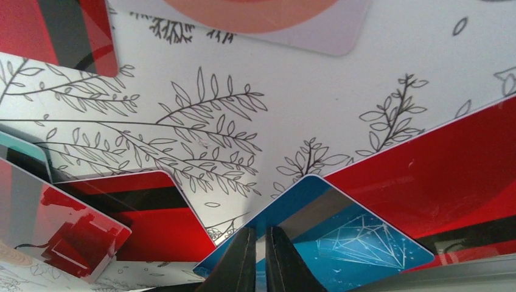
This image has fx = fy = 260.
As viewed by the camera, the gripper fingers sit, relative to the red card at x=140, y=198, on the right.
The answer for where the blue card at x=355, y=250 is vertically in the image relative to the red card at x=140, y=198 is down.
To bring the blue card at x=355, y=250 to the horizontal middle of the image, push it to the left.
